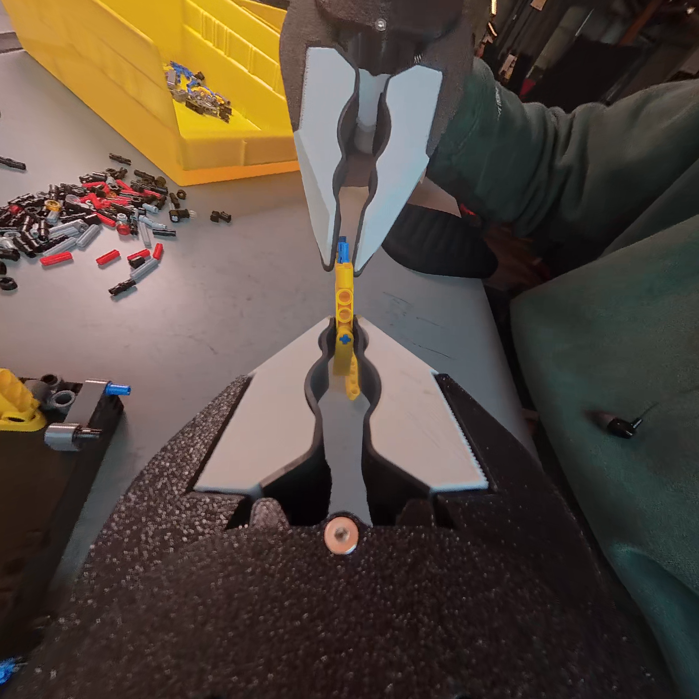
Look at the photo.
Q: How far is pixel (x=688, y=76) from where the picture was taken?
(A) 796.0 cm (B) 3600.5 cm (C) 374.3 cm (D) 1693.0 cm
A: (C)
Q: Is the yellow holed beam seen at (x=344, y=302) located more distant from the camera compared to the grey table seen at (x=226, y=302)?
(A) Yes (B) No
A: (B)
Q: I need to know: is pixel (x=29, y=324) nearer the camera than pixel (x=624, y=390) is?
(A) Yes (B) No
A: (A)
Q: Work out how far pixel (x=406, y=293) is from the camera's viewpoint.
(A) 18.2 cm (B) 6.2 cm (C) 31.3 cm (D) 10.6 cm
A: (C)
